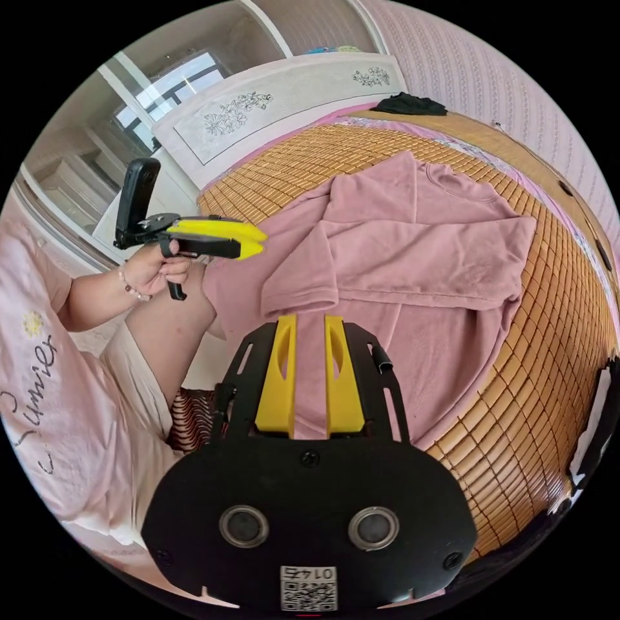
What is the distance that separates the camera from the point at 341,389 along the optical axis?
0.072 m

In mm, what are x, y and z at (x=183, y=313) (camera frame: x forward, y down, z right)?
(386, -5, -317)

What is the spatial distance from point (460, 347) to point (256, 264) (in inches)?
14.73

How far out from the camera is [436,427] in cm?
16.4

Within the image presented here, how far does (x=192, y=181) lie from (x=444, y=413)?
1.623m

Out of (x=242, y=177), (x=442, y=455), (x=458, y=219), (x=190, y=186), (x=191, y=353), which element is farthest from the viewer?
(x=190, y=186)

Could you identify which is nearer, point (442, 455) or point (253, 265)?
point (442, 455)

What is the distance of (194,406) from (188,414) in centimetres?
3.0

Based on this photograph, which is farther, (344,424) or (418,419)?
(418,419)

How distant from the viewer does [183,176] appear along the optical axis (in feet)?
2.764

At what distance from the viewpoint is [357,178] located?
1.140 feet

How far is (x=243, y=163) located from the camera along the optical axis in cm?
79.2

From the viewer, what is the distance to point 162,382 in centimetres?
32.0

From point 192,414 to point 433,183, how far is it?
818 millimetres

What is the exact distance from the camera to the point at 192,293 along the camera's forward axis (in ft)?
1.334

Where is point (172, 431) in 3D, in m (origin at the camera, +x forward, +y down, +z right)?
(0.302, 0.275, -0.329)

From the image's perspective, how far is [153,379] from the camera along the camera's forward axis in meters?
0.298

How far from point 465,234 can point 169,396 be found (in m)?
0.712

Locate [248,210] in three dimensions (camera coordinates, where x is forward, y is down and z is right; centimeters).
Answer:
(48.3, -32.2, -19.1)

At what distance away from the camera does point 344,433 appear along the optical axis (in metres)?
0.057

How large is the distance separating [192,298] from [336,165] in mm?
577

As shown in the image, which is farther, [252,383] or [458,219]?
[458,219]

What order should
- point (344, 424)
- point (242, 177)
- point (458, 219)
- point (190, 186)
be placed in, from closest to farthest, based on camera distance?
point (344, 424)
point (458, 219)
point (242, 177)
point (190, 186)
